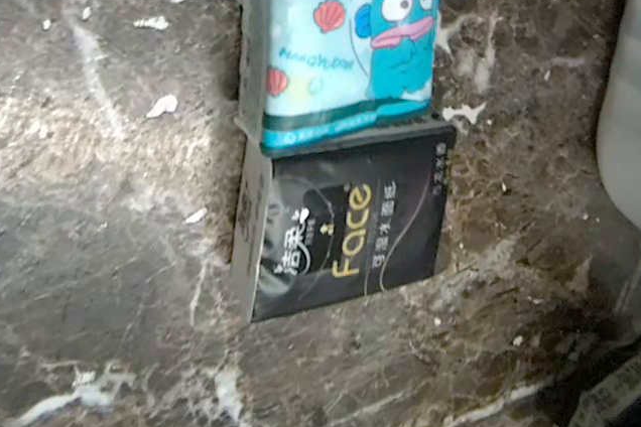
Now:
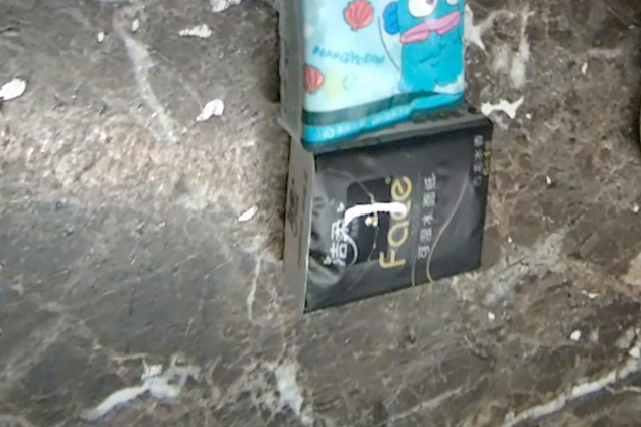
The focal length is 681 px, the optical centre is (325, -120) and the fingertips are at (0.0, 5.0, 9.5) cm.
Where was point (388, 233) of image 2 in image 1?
[343, 242]
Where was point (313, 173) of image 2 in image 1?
[270, 178]
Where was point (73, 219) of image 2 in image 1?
[5, 218]
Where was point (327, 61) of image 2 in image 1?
[293, 64]
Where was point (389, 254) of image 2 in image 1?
[343, 263]
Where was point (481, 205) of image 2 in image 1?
[438, 214]
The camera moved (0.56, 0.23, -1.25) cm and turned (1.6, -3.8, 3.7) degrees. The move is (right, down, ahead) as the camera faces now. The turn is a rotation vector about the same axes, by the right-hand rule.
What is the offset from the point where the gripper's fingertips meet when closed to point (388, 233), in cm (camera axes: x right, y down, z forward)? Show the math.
In image 1: (343, 242)
Lens distortion: small
Corrected for the turn = (343, 242) rotated by (-1.6, 3.8, -3.7) degrees = (413, 265)
Parallax in y = 265 − 233 = 32 px
Pixels from centre = 265 − (-120) = 385 px
Depth = (focal length × move down − pixels from centre × move ahead) ÷ parallax = (681 × 0.23 − 385 × (-1.25)) ÷ 32 = (156.63 − (-481.25)) ÷ 32 = 637.88 ÷ 32 = 19.9 cm
Right of the camera ≈ 1.9 cm
Down from the camera ≈ 9.7 cm
Offset = (right, down, depth) − fingertips = (1.9, 9.7, 19.9) − (0.0, 5.0, 9.5) = (1.9, 4.7, 10.4) cm
Between the fingers? no
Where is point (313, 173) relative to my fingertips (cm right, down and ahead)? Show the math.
In image 1: (270, 178)
Lens distortion: small
Corrected for the turn = (270, 178) rotated by (-1.6, 3.8, -3.7) degrees = (335, 202)
Parallax in y = 202 − 173 = 29 px
Pixels from centre = 202 − (-120) = 322 px
Depth = (focal length × move down − pixels from centre × move ahead) ÷ parallax = (681 × 0.23 − 322 × (-1.25)) ÷ 29 = (156.63 − (-402.5)) ÷ 29 = 559.13 ÷ 29 = 19.3 cm
Right of the camera ≈ -0.3 cm
Down from the camera ≈ 7.8 cm
Offset = (right, down, depth) − fingertips = (-0.3, 7.8, 19.3) − (0.0, 5.0, 9.5) = (-0.3, 2.8, 9.8) cm
Between the fingers? no
